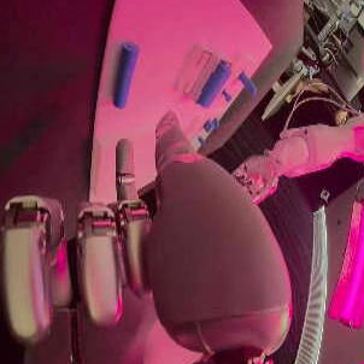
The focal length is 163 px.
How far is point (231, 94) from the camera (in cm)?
33.9
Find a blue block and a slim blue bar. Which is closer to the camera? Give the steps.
Blue block: pixel (215, 83), depth: about 19.7 cm
Slim blue bar: pixel (124, 74), depth: about 12.0 cm
Depths: 12.0 < 19.7
Answer: slim blue bar
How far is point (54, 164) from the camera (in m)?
0.161
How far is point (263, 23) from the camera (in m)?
0.187
